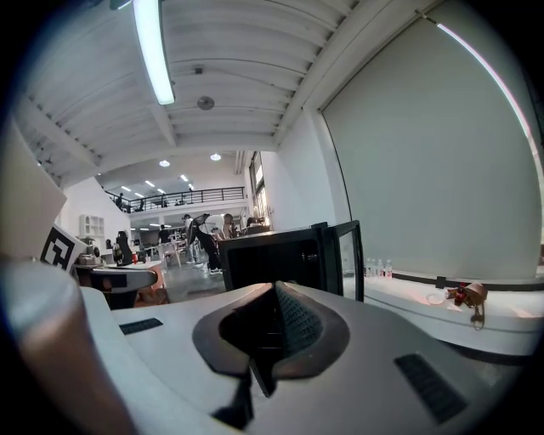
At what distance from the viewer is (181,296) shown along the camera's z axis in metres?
1.779

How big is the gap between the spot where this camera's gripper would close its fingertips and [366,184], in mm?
1535

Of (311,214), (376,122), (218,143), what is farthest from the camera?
(218,143)

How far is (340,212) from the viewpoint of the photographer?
4.626 feet

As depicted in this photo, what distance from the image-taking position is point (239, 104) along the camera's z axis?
5.336 feet

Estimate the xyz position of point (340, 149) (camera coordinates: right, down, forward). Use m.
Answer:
(0.852, -0.883, 1.434)

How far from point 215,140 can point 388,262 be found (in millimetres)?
3234

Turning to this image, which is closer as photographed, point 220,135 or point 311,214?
point 311,214

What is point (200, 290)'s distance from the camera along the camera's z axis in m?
2.008

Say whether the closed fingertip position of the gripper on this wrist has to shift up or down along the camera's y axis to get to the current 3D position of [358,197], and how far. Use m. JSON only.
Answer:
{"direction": "up", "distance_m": 0.296}

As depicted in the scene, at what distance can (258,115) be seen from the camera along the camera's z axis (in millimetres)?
1947

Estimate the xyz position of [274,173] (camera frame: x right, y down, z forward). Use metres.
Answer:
(0.027, -1.097, 3.041)

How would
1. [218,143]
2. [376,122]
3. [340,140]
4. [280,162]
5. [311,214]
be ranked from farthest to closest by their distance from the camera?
[280,162] > [218,143] > [311,214] > [340,140] > [376,122]

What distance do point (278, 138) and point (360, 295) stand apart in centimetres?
282.5

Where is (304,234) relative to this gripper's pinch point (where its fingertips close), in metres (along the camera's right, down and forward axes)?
(0.111, 0.001, 0.318)

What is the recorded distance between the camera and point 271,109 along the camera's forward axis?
185.0 cm

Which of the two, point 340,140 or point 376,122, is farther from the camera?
point 340,140

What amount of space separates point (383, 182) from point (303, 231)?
1.190 metres

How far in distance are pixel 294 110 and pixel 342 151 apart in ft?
3.618

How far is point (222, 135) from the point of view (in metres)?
2.221

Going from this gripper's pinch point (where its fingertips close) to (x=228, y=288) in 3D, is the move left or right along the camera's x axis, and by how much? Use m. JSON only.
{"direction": "left", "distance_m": 0.170}

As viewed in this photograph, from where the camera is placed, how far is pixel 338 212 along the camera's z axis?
1403 mm

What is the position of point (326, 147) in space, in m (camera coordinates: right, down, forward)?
(0.688, -0.930, 1.487)

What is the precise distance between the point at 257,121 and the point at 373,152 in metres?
2.081

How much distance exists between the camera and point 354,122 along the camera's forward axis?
1.133m

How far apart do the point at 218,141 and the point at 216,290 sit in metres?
2.800

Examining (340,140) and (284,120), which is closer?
(340,140)
